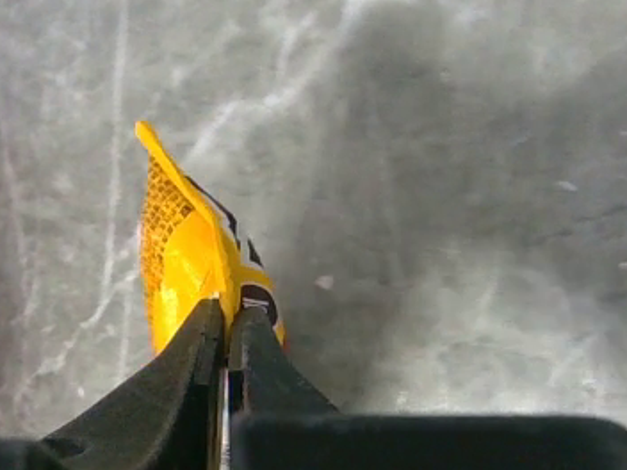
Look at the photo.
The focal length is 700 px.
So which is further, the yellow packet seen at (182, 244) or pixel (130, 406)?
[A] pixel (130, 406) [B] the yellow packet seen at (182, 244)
[B] the yellow packet seen at (182, 244)

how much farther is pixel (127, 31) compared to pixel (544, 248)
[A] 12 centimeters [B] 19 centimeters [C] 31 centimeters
[A] 12 centimeters

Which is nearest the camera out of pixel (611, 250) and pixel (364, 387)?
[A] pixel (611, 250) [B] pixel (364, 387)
[A] pixel (611, 250)

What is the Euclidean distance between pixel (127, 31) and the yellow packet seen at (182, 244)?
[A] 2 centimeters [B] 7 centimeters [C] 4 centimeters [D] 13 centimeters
[D] 13 centimeters

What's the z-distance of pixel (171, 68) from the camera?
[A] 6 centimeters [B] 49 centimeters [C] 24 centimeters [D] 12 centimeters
[C] 24 centimeters

